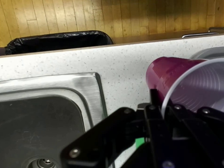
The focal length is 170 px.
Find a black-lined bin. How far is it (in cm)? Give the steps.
Location: (59, 43)
Edges: (5, 46), (109, 36)
Size in pixels = √((109 - 5)² + (46 - 36)²) = 104 px
Physical size ≈ 37.4 cm
Depth = focal length × physical size / size in pixels = 170 × 37.4 / 104 = 61.1 cm
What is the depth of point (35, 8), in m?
1.03
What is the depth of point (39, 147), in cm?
49.6
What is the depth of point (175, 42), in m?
0.32
